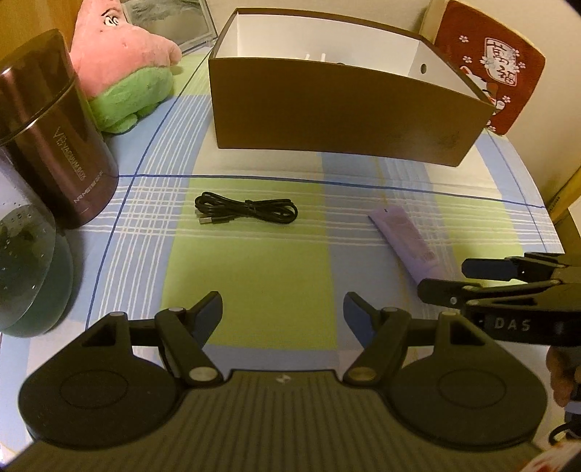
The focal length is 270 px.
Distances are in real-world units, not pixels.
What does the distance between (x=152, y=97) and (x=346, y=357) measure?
38.7cm

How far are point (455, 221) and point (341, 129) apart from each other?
178 mm

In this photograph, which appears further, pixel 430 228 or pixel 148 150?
pixel 148 150

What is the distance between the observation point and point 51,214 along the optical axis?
0.173 metres

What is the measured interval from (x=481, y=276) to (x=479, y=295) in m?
0.083

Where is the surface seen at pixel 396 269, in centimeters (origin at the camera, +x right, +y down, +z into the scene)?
(11.0, 3.8, 24.4)

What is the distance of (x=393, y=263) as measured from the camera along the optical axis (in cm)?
24.8

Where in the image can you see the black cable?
(247, 211)

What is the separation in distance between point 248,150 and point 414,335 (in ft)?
0.907

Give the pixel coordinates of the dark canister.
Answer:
(47, 138)

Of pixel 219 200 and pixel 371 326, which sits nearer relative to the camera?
pixel 371 326

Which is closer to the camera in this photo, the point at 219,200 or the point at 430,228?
the point at 219,200

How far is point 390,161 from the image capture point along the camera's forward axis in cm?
32.3

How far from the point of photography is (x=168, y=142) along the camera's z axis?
31.0cm

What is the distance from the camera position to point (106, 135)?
31.3 centimetres

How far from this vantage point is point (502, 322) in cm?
10.3

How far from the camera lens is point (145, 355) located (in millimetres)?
178

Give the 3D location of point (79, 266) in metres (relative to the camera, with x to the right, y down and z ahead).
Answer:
(-0.206, 0.036, 0.216)

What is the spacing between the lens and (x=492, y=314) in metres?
0.109
